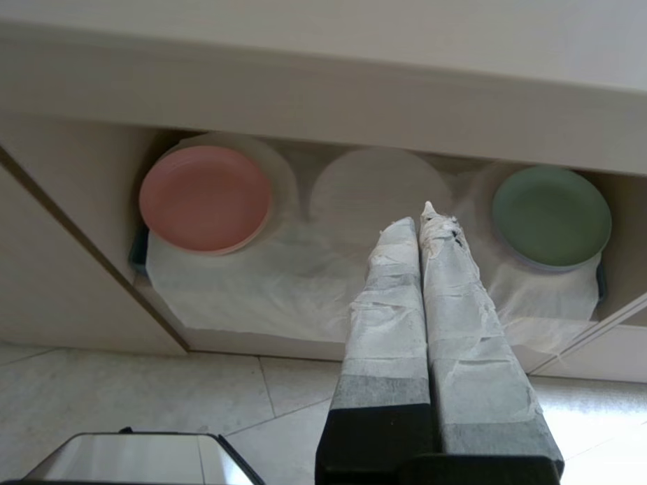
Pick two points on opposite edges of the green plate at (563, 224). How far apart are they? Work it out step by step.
Actual size ≈ 19.4 cm
Opposite edges: (504, 180), (599, 251)
Apparent size = sqrt((599 - 504)^2 + (251 - 180)^2) = 119 px
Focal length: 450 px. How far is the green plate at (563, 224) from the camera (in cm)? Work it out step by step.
Depth = focal length * actual size / apparent size = 450 * 19.4 / 119 = 73.4 cm
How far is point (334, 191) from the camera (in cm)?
77.5
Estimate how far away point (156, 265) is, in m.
0.700
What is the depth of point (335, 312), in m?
0.770
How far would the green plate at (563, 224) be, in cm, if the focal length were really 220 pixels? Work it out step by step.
Depth = focal length * actual size / apparent size = 220 * 19.4 / 119 = 35.9 cm
